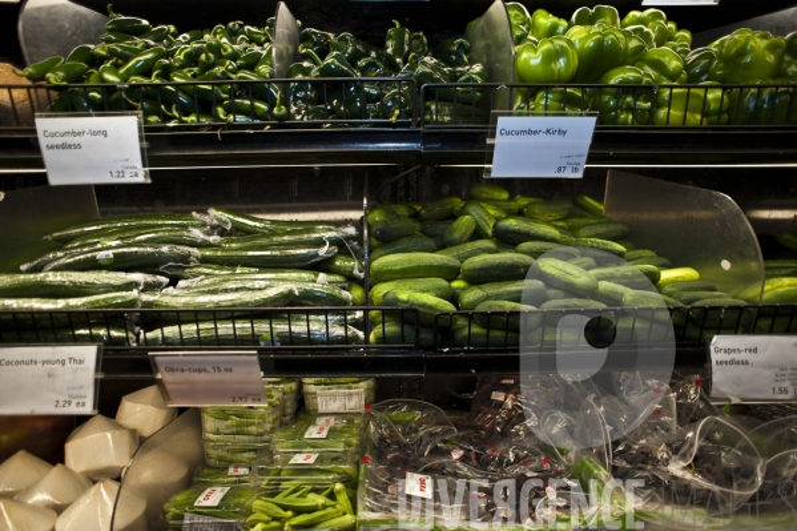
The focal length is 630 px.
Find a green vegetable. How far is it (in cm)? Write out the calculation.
Position in the image: (547, 60)
Opposite edges: (515, 65), (578, 56)
Apparent size = √((578 - 515)² + (65 - 56)²) = 64 px
True size ≈ 9.9 cm
Distance = focal length × true size / apparent size = 630 × 9.9 / 64 = 97.5 cm
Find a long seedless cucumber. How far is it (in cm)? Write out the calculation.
Position in the image: (127, 225)
Opposite edges: (48, 237), (204, 220)
Apparent size = √((204 - 48)² + (237 - 220)²) = 157 px
True size ≈ 28.0 cm
Distance = focal length × true size / apparent size = 630 × 28.0 / 157 = 112.4 cm
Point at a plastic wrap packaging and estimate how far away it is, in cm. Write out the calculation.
Position in the image: (309, 469)
Opposite edges: (257, 473), (357, 466)
Apparent size = √((357 - 257)² + (473 - 466)²) = 100 px
True size ≈ 16.7 cm
Distance = focal length × true size / apparent size = 630 × 16.7 / 100 = 105.2 cm
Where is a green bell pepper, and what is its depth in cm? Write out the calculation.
Position in the image: (747, 57)
Opposite edges: (711, 65), (785, 48)
Apparent size = √((785 - 711)² + (65 - 48)²) = 76 px
True size ≈ 12.0 cm
Distance = focal length × true size / apparent size = 630 × 12.0 / 76 = 99.5 cm
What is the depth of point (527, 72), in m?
1.00
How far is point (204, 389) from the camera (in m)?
0.88
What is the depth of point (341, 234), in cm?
112.4
